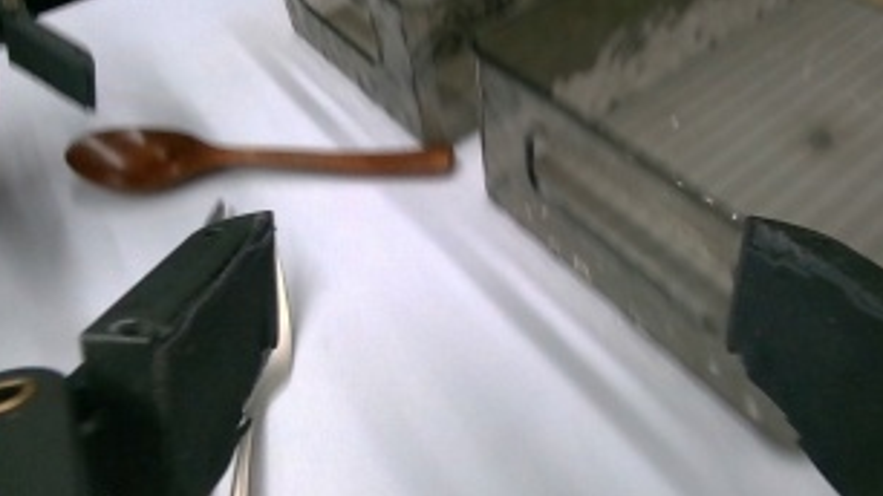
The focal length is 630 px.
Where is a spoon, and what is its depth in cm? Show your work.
Pixel: (220, 160)
Edge pixels: (67, 160), (454, 160)
Size in the image = 454 − 67 = 387 px
True size ≈ 18.0 cm
Distance = focal length × true size ÷ size in the image = 630 × 18.0 ÷ 387 = 29.3 cm
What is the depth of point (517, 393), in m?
0.206
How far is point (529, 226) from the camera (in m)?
0.246
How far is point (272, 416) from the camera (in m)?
0.211
